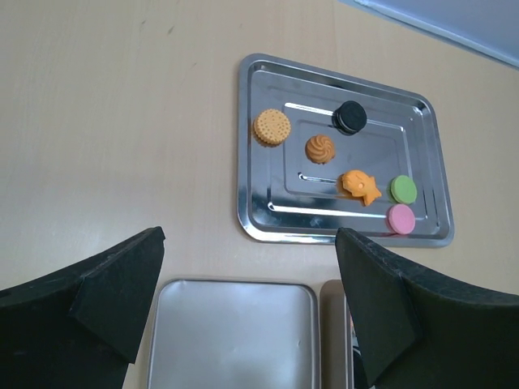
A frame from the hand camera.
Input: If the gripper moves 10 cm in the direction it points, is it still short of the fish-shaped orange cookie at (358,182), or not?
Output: Yes.
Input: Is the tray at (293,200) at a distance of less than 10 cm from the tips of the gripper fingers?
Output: No.
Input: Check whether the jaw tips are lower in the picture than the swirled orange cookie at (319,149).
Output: Yes.
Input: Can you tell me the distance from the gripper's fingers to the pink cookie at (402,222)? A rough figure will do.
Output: My estimate: 37 cm.
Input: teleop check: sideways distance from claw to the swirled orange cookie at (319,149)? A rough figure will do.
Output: Just about 8 cm to the right.
